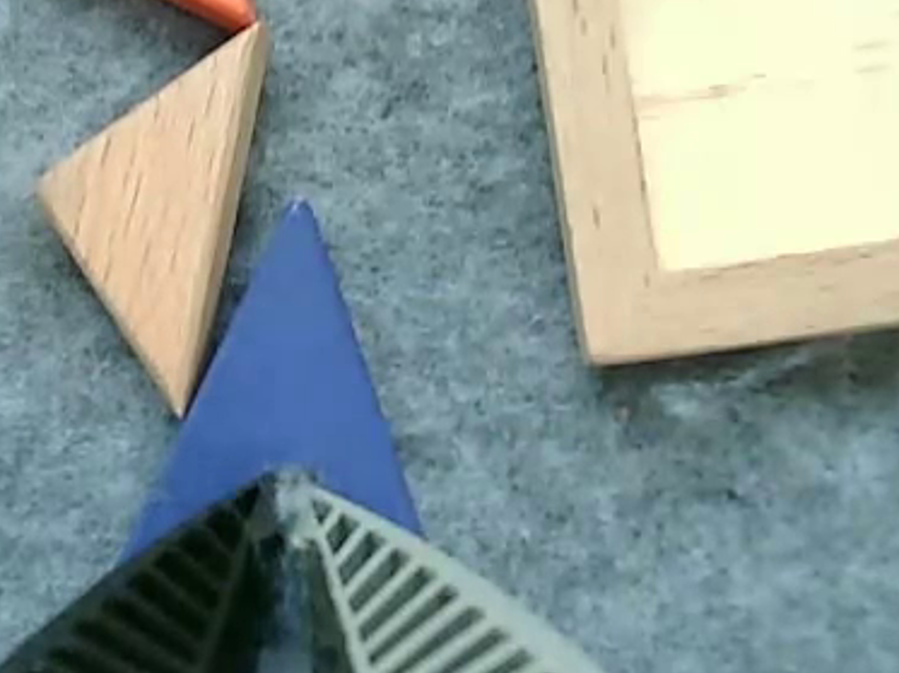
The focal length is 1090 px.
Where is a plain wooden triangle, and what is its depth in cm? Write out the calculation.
Pixel: (140, 201)
Opposite edges: (41, 181), (231, 221)
Apparent size = sqrt((231 - 41)**2 + (221 - 181)**2) = 194 px
Real size ~ 2.4 cm
Distance from the camera = focal length * real size / apparent size = 1090 * 2.4 / 194 = 13.5 cm
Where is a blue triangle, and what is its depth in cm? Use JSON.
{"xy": [285, 399], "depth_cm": 12.9}
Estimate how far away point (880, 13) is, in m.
0.128
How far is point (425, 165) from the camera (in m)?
0.136
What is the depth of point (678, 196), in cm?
13.0
